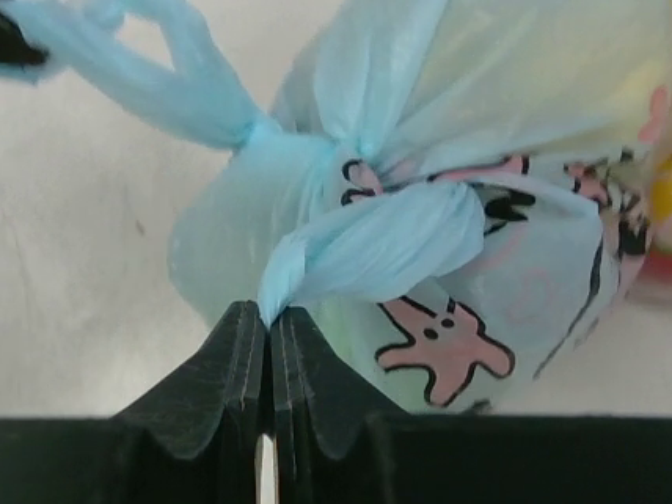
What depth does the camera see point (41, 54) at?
218 millimetres
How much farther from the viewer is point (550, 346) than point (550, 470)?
214 millimetres
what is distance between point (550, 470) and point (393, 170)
201 millimetres
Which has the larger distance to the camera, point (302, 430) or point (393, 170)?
point (393, 170)
